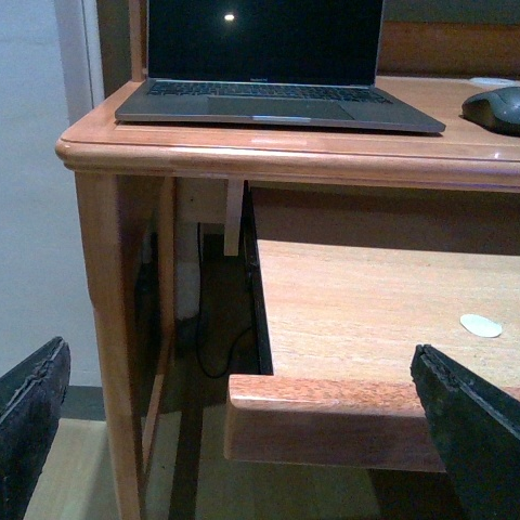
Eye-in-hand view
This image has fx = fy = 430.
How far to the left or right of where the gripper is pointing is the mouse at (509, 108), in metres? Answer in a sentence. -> For the fingers to line up with the mouse at (509, 108), the hand should shift 0.273 metres to the right.
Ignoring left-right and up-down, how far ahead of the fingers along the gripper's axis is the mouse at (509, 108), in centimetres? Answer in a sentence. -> To be level with the mouse at (509, 108), the gripper must still advance 33.3 centimetres.
